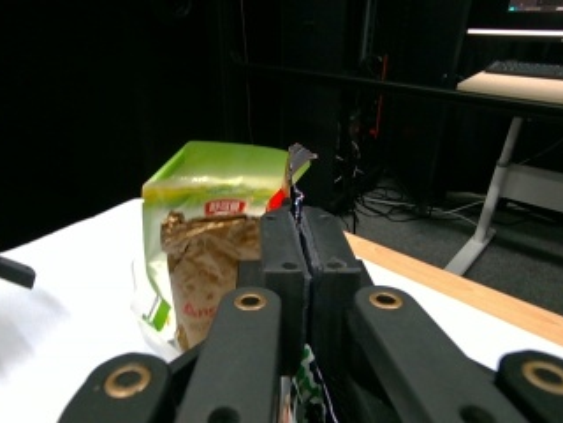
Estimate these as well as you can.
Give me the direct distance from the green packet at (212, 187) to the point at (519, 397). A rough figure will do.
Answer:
31cm
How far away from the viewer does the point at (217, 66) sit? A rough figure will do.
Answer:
141cm
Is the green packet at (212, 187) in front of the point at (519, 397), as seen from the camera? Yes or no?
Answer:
no
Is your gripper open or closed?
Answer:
Closed, gripping a thin packet
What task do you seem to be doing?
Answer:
I seem to be picking up or moving a packet on a white table.
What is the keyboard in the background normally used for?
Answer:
Typing on a computer
